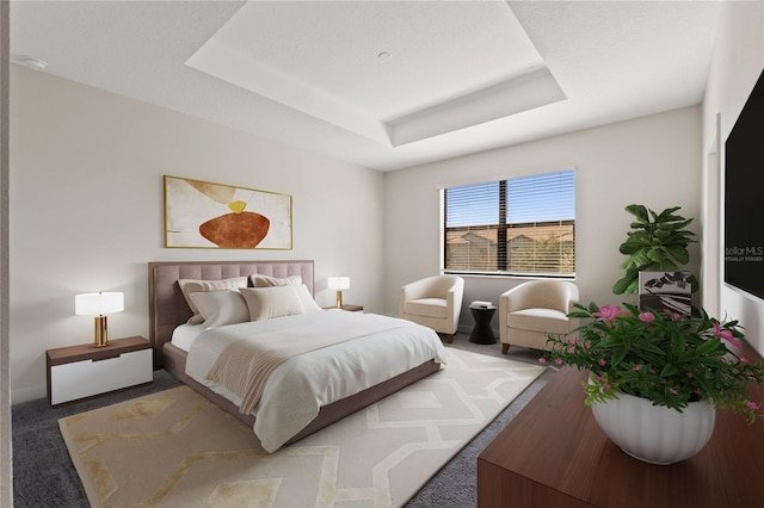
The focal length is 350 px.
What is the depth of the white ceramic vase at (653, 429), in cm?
80.9
